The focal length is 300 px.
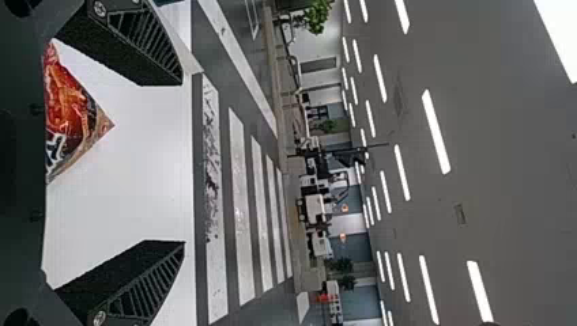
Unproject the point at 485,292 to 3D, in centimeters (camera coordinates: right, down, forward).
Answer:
(227.1, 155.5, 346.6)

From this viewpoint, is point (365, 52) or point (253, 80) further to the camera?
point (365, 52)

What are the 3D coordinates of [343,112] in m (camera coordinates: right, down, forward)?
(2.355, -2.326, 13.813)

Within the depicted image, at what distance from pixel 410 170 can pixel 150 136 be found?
5970 mm

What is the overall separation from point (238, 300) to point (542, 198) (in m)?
2.825

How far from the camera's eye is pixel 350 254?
1417.1 centimetres

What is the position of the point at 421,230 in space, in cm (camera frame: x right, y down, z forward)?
(248.5, 133.4, 571.9)

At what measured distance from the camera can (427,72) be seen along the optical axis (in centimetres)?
431.0

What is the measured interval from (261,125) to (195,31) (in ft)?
8.655

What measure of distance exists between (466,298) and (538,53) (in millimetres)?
3328

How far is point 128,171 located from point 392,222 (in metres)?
8.679

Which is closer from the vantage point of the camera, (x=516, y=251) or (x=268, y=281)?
(x=516, y=251)

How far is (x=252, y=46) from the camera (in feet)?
18.644

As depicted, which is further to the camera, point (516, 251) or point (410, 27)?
point (410, 27)

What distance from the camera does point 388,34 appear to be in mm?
6056

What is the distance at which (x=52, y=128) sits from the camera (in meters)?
0.327

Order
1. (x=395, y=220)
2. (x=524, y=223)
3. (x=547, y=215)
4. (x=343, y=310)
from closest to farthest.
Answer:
1. (x=547, y=215)
2. (x=524, y=223)
3. (x=395, y=220)
4. (x=343, y=310)

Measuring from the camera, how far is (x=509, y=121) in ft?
8.469

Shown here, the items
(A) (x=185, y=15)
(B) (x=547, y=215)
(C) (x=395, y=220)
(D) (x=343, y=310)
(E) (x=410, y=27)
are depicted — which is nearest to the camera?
(A) (x=185, y=15)

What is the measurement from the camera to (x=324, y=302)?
1115.3 cm

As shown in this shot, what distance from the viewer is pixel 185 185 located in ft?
2.253

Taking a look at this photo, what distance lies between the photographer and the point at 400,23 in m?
5.164

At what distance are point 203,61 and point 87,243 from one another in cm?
291.6
